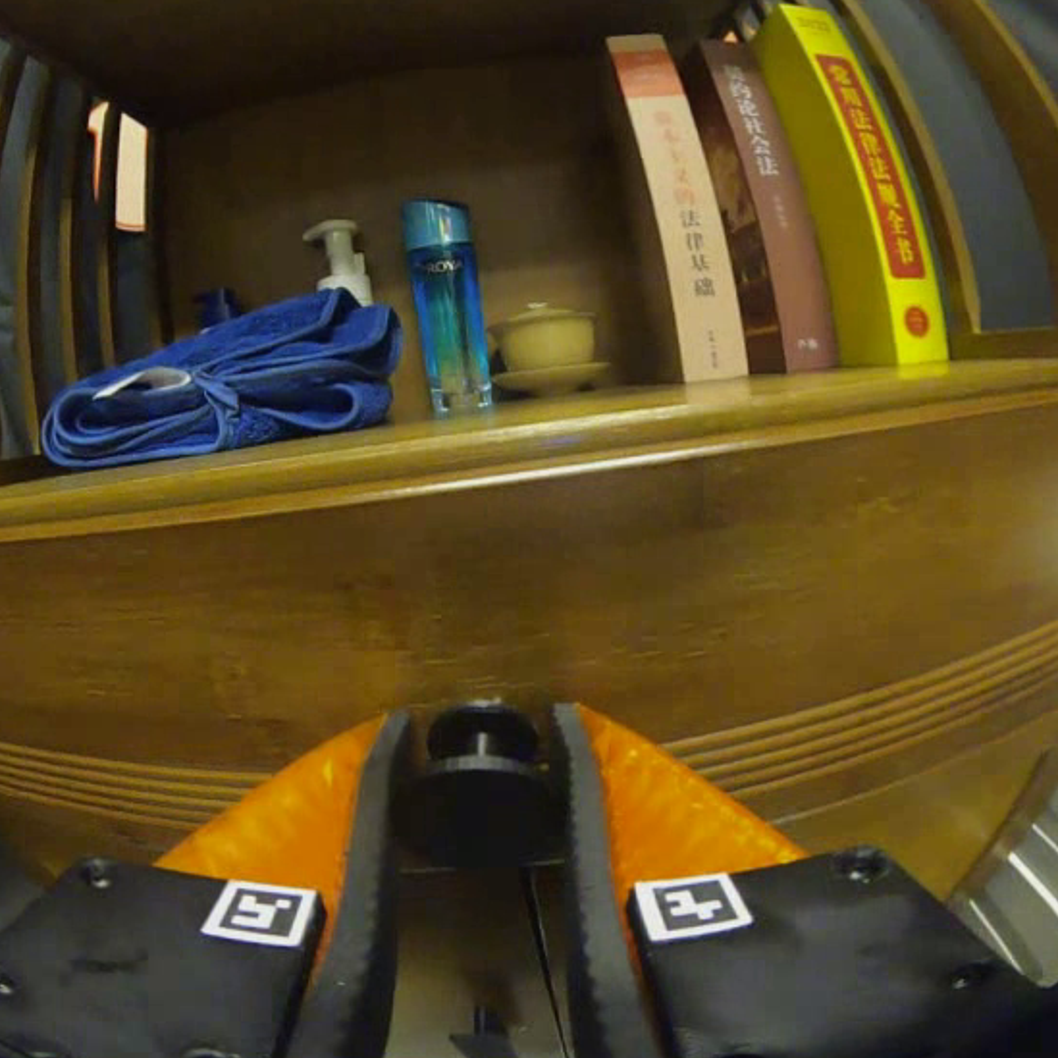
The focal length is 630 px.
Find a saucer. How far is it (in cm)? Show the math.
Position in the image: (554, 380)
Endpoints: (496, 386), (601, 374)
Size in pixels = sqrt((601 - 496)^2 + (386 - 374)^2) = 106 px
Real size ≈ 8.0 cm
Distance = focal length * real size / size in pixels = 630 * 8.0 / 106 = 47.5 cm
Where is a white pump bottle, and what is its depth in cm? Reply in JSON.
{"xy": [342, 264], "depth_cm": 49.4}
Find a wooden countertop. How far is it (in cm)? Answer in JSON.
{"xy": [687, 415], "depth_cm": 16.9}
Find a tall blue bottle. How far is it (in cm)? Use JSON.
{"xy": [448, 309], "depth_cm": 47.8}
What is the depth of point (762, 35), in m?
0.285
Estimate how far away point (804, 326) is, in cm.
34.4
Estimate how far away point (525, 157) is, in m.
0.501
